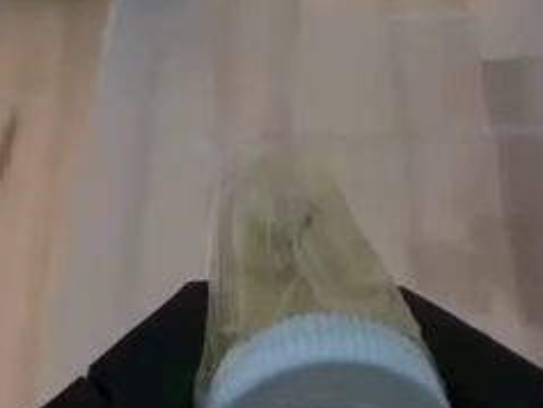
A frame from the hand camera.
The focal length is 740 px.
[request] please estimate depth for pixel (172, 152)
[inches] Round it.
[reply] Somewhere near 9 inches.
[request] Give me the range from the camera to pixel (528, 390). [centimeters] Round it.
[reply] Roughly 7 centimeters.
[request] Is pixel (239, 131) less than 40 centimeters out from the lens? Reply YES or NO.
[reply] YES
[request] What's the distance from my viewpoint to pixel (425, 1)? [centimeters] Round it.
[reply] Maybe 25 centimeters.
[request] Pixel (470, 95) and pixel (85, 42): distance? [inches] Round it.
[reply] Looks like 5 inches.
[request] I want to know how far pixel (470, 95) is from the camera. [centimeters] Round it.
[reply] Looks like 23 centimeters.
